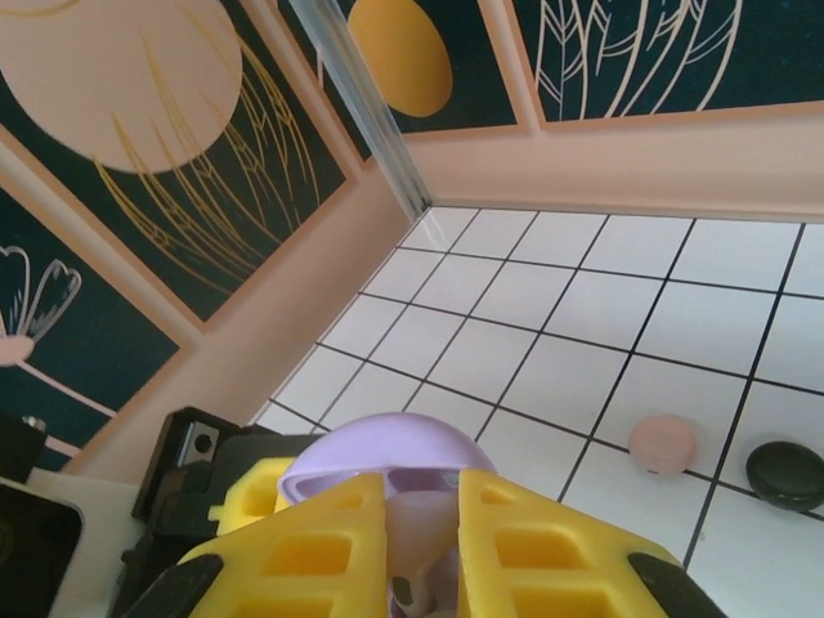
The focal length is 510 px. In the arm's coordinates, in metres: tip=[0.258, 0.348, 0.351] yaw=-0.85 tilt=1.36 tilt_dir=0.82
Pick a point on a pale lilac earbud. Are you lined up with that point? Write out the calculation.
Pale lilac earbud: at (425, 528)
Where the gripper would land if lowered vertically: (424, 503)
Offset right in the picture: about 0.000 m
Offset up in the picture: about -0.004 m
Picture right, in the arm's axes = (cos(yaw), sin(yaw)) = (cos(-0.85), sin(-0.85)) = (0.660, -0.751)
Picture up, in the arm's axes = (-sin(yaw), cos(yaw)) = (0.751, 0.660)
Move = offset right * picture right + offset up * picture up = 0.000 * (0.660, -0.751) + (-0.004) * (0.751, 0.660) = (-0.003, -0.003) m
Target = tip + move = (0.258, 0.348) + (-0.003, -0.003) = (0.255, 0.345) m
Length of the move = sqrt((-0.003)^2 + (-0.003)^2) = 0.004 m
Lined up (within 0.02 m)? 0.004 < 0.02, so yes
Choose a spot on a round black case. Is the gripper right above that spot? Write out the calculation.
Round black case: at (786, 475)
Where the gripper would land if lowered vertically: (424, 503)
Offset right in the picture: about 0.137 m
Offset up in the picture: about 0.146 m
Picture right, in the arm's axes = (cos(yaw), sin(yaw)) = (cos(-0.85), sin(-0.85)) = (0.660, -0.751)
Picture up, in the arm's axes = (-sin(yaw), cos(yaw)) = (0.751, 0.660)
Move = offset right * picture right + offset up * picture up = 0.137 * (0.660, -0.751) + 0.146 * (0.751, 0.660) = (0.200, -0.007) m
Target = tip + move = (0.258, 0.348) + (0.200, -0.007) = (0.458, 0.341) m
Length of the move = sqrt(0.200^2 + (-0.007)^2) = 0.200 m
Lined up (within 0.02 m)? 0.200 >= 0.02, so no
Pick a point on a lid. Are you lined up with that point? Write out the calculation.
Lid: at (388, 444)
Where the gripper would land if lowered vertically: (424, 503)
Offset right in the picture: about -0.004 m
Offset up in the picture: about 0.010 m
Picture right, in the arm's axes = (cos(yaw), sin(yaw)) = (cos(-0.85), sin(-0.85)) = (0.660, -0.751)
Picture up, in the arm's axes = (-sin(yaw), cos(yaw)) = (0.751, 0.660)
Move = offset right * picture right + offset up * picture up = -0.004 * (0.660, -0.751) + 0.010 * (0.751, 0.660) = (0.005, 0.010) m
Target = tip + move = (0.258, 0.348) + (0.005, 0.010) = (0.263, 0.358) m
Length of the move = sqrt(0.005^2 + 0.010^2) = 0.011 m
Lined up (within 0.02 m)? 0.011 < 0.02, so yes
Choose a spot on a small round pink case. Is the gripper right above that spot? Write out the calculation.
Small round pink case: at (663, 444)
Where the gripper would land if lowered vertically: (424, 503)
Offset right in the picture: about 0.072 m
Offset up in the picture: about 0.191 m
Picture right, in the arm's axes = (cos(yaw), sin(yaw)) = (cos(-0.85), sin(-0.85)) = (0.660, -0.751)
Picture up, in the arm's axes = (-sin(yaw), cos(yaw)) = (0.751, 0.660)
Move = offset right * picture right + offset up * picture up = 0.072 * (0.660, -0.751) + 0.191 * (0.751, 0.660) = (0.191, 0.072) m
Target = tip + move = (0.258, 0.348) + (0.191, 0.072) = (0.449, 0.420) m
Length of the move = sqrt(0.191^2 + 0.072^2) = 0.204 m
Lined up (within 0.02 m)? 0.204 >= 0.02, so no
